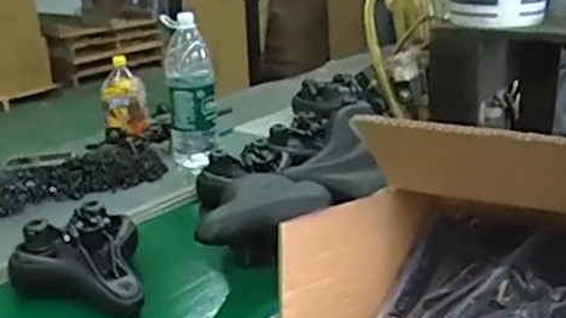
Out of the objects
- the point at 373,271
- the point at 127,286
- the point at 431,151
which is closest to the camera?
the point at 431,151

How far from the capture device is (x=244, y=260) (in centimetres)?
104.3

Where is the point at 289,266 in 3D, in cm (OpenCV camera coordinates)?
(0.6, 9.6, 61.0)

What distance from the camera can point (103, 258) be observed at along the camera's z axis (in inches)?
37.63

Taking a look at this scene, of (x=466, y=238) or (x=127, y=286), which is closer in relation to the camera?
(x=466, y=238)

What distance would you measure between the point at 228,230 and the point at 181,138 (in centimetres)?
60.6

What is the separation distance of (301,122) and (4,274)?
679mm

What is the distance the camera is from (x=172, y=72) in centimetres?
141.6

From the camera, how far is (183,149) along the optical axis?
4.920 ft

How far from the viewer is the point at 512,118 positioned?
1166 millimetres

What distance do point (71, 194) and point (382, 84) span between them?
2.525ft

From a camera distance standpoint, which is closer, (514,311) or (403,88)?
(514,311)

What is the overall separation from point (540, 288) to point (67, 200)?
0.944 meters

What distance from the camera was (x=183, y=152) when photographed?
149.2cm

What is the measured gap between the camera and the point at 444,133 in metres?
0.519

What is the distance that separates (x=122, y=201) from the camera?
4.350ft

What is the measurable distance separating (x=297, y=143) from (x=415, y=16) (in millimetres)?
615

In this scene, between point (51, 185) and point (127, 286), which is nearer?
point (127, 286)

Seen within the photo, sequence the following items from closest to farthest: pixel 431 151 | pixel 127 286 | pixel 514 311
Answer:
pixel 431 151 → pixel 514 311 → pixel 127 286

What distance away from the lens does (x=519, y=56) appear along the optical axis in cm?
96.8

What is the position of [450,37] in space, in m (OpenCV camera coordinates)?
(0.182, -0.132, 0.734)

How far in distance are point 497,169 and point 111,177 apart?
0.970 m

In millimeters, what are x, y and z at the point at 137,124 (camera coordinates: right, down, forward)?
(-354, -83, 1651)
